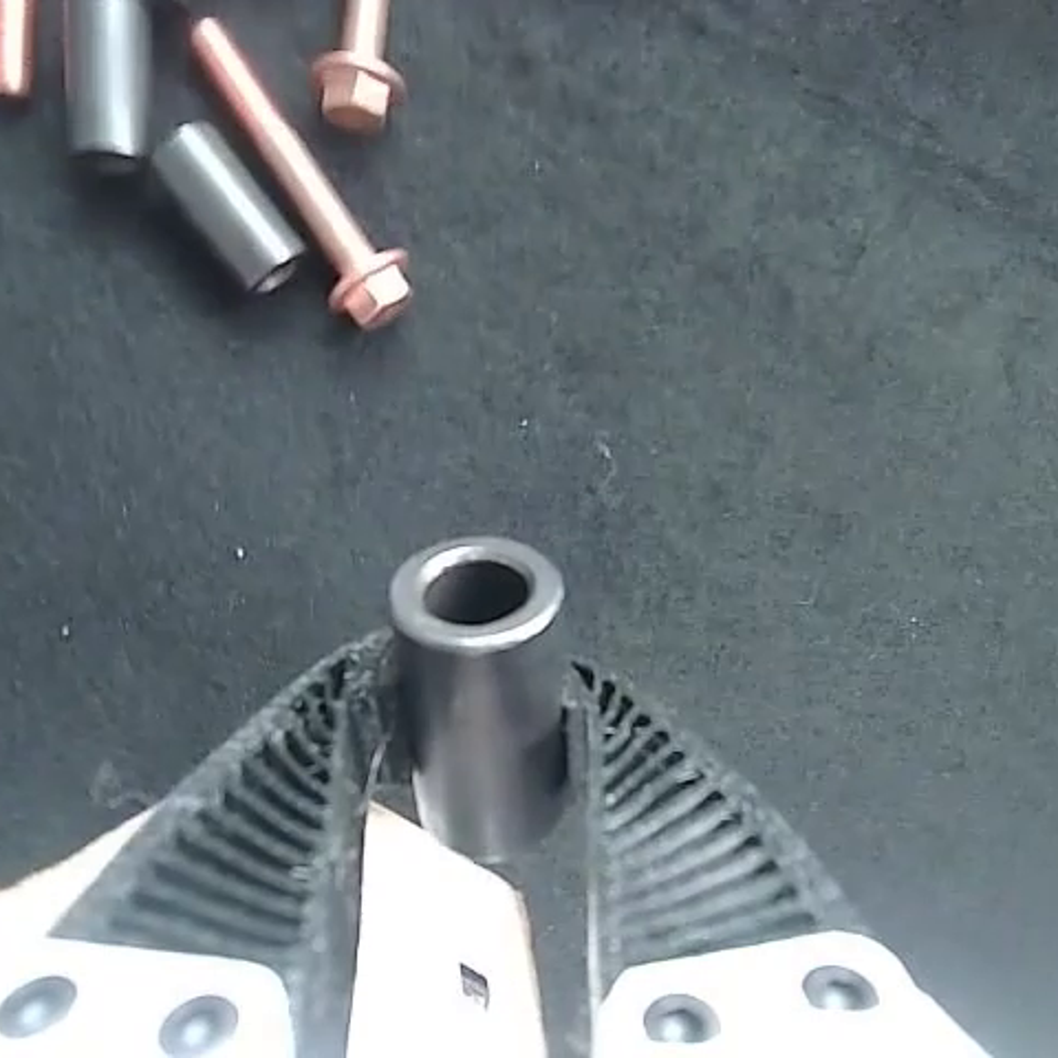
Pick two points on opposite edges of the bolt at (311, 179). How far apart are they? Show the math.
Actual span ≈ 7.2 cm
Edge pixels: (238, 45), (389, 321)
Span in the image = sqrt((389 - 238)^2 + (321 - 45)^2) = 315 px
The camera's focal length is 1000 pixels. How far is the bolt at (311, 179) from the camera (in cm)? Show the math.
Depth = focal length * actual span / span in the image = 1000 * 7.2 / 315 = 22.9 cm
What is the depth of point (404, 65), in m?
0.24
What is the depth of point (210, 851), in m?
0.09
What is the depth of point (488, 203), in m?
0.24
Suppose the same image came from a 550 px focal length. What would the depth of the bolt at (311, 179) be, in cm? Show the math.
Depth = focal length * actual span / span in the image = 550 * 7.2 / 315 = 12.6 cm
